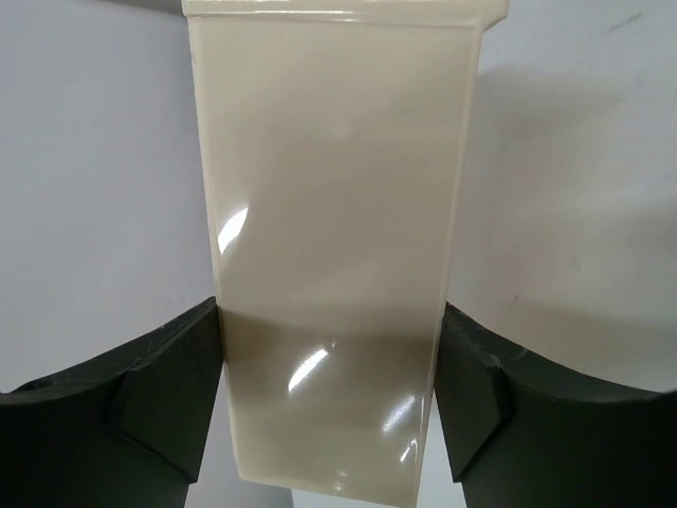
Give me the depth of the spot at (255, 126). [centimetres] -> roughly 10.9 cm
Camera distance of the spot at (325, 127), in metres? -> roughly 0.107 m
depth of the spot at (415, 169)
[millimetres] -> roughly 107 mm
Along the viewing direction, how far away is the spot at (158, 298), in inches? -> roughly 19.8 in
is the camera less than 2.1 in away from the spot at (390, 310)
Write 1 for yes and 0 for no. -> 0
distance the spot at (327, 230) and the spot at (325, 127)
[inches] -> roughly 1.1 in
